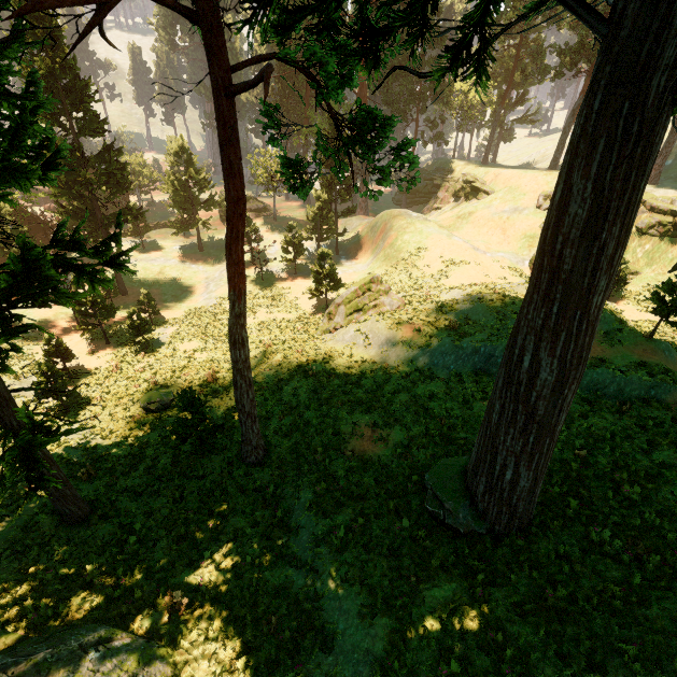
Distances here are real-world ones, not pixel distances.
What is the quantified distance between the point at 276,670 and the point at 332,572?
229cm

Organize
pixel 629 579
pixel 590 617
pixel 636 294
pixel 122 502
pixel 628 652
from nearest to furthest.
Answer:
1. pixel 628 652
2. pixel 590 617
3. pixel 629 579
4. pixel 122 502
5. pixel 636 294

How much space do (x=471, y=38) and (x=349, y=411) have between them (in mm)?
13261

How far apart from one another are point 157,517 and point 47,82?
34.6 meters

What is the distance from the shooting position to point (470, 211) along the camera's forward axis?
42.6 m

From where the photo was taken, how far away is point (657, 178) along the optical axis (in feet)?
123

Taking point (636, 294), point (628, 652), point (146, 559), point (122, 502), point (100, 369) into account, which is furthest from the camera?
point (636, 294)

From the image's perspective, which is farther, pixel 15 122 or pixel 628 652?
pixel 15 122

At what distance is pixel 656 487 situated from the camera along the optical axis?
1033cm

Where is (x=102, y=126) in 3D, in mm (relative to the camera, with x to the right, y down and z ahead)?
(-19970, -17973, 29191)

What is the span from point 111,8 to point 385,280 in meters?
32.2

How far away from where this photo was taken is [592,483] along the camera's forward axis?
10939mm

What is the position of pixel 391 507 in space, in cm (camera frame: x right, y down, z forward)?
(169, 540, 1101)

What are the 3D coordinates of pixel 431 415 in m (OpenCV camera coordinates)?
(4.05, 3.39, 15.07)

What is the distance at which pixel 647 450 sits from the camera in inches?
450

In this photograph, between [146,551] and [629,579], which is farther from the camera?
[146,551]

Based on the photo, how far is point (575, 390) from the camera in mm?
7731

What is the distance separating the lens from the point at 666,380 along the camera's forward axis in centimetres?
1341

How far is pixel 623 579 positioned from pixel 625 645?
1.71m

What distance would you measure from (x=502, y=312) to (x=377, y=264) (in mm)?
22011

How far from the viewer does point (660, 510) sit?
989 centimetres

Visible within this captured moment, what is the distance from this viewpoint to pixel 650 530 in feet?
31.1

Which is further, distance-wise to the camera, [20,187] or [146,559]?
[146,559]
